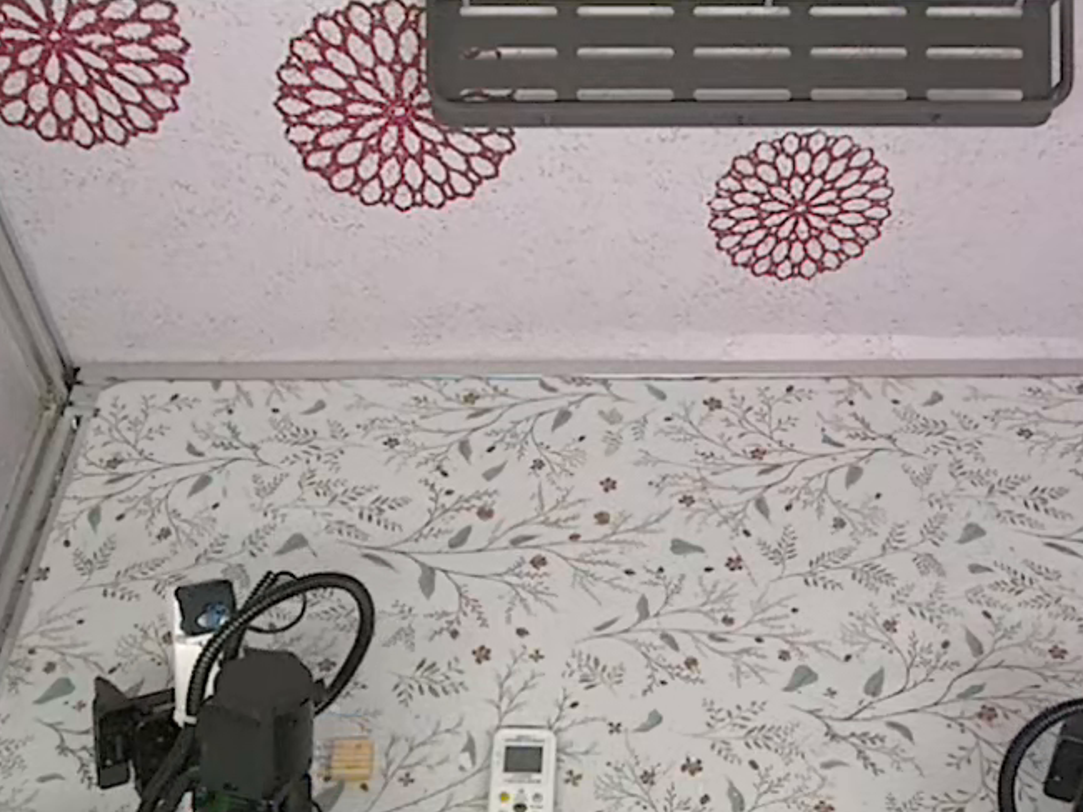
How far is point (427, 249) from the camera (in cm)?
117.4
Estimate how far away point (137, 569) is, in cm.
108.2
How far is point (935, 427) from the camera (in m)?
1.200
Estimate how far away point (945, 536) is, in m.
1.108
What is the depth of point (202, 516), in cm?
112.4
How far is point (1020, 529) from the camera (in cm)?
111.7
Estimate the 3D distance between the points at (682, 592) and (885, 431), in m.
0.279
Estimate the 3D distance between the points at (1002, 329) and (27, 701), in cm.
97.7
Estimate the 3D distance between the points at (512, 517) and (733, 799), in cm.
33.0
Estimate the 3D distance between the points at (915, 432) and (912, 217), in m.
0.203
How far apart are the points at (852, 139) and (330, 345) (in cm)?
54.6
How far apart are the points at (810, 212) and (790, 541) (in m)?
0.309
